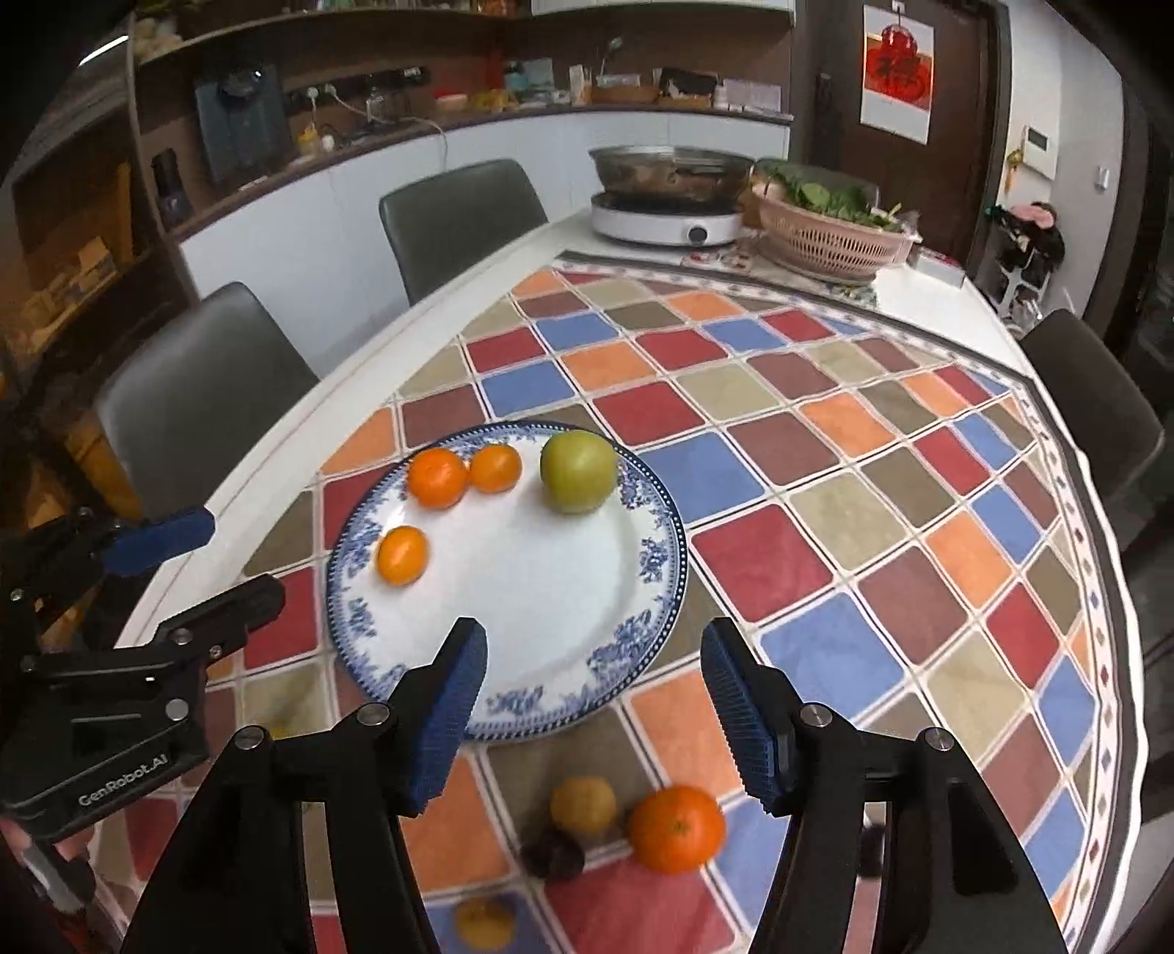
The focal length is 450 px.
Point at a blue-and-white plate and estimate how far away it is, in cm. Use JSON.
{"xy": [577, 601], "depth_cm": 24.1}
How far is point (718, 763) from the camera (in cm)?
18.3
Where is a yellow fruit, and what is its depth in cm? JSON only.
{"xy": [580, 803], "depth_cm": 15.8}
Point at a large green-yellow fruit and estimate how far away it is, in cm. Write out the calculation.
Position in the image: (577, 459)
Opposite edges: (578, 430), (578, 513)
Size in the image = 513 - 430 = 83 px
Actual size ≈ 4.8 cm
Depth = focal length × actual size / size in the image = 450 × 4.8 / 83 = 26.0 cm
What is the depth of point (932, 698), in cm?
18.5
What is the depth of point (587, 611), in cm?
23.6
